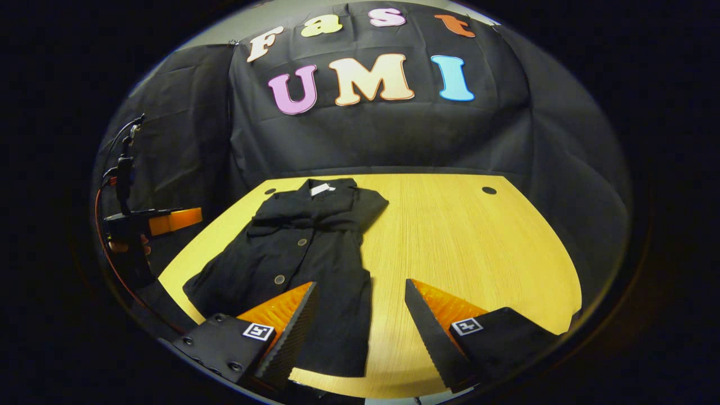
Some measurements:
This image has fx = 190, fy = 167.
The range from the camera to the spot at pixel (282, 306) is 0.099 m.
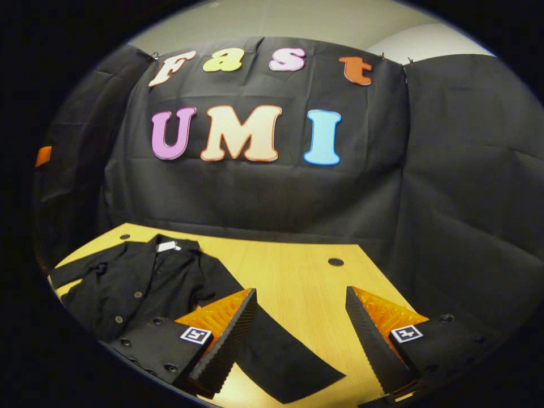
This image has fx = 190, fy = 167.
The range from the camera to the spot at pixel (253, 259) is 0.530 m.
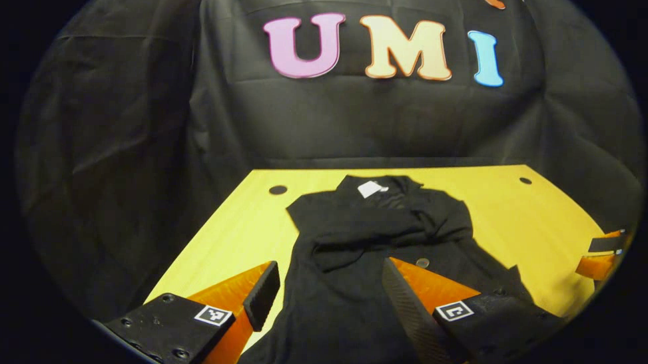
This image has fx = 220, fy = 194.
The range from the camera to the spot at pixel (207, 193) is 0.839 m.
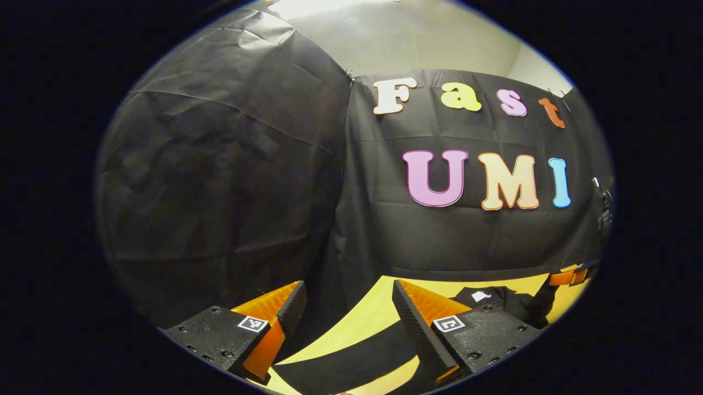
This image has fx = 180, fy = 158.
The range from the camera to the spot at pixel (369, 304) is 0.419 m.
